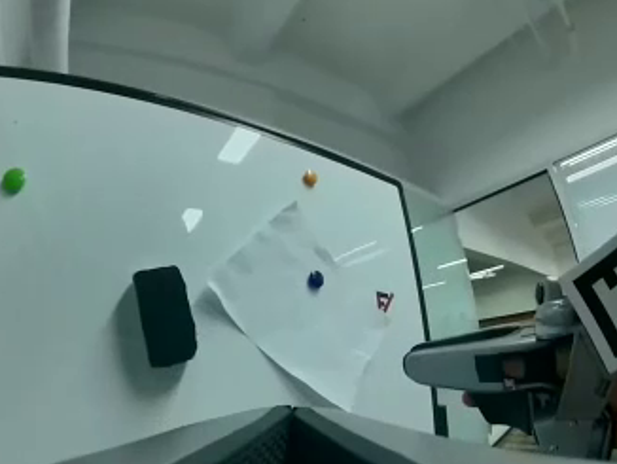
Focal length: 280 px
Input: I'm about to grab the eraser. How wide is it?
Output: 5.7 cm
